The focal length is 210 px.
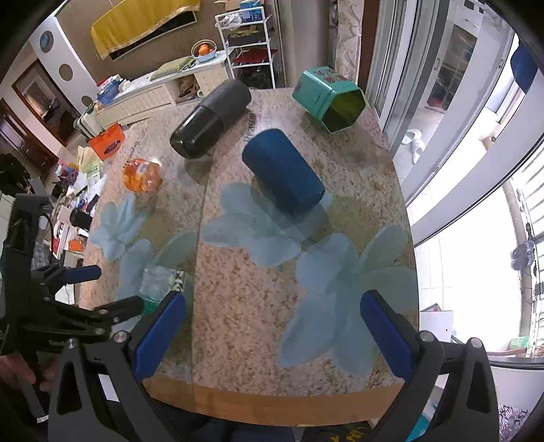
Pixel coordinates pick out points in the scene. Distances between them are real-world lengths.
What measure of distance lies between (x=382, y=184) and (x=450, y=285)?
3.524ft

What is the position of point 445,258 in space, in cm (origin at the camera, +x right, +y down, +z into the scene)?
(100.4, 15.5, 90.8)

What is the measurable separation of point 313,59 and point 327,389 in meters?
1.678

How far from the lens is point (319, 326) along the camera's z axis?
0.802ft

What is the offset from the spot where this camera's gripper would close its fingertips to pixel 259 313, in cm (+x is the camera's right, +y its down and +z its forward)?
(-2.0, 7.1, 13.0)

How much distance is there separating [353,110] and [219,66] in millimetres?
1418

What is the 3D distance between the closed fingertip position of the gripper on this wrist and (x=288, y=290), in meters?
0.143

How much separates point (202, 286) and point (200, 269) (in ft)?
0.085

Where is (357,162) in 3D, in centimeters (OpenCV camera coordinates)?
(14.1, -11.8, 32.0)

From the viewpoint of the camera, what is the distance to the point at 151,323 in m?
0.077

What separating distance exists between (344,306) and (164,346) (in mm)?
227

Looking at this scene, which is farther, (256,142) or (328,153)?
(328,153)

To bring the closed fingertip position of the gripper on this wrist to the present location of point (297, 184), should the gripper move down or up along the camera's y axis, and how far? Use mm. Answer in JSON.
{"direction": "up", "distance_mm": 95}

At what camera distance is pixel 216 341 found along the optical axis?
0.824ft

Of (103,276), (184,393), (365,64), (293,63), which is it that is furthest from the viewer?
(293,63)

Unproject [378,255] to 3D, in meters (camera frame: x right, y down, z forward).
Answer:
(0.147, 0.034, 0.266)

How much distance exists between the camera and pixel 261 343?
0.245 metres

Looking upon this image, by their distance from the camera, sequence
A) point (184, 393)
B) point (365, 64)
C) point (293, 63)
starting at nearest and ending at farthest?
point (184, 393)
point (365, 64)
point (293, 63)

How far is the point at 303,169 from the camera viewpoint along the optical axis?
0.257 metres

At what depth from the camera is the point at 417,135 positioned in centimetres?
117.9

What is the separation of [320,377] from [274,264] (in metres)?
0.170

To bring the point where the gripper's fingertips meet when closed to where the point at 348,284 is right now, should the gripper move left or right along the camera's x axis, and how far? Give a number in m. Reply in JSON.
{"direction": "right", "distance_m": 0.097}

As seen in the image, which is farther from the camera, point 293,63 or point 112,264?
point 293,63

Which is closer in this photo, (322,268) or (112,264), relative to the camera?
(322,268)

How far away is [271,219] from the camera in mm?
303

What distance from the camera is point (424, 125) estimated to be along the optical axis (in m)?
1.203

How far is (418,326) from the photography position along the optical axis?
22.1 centimetres
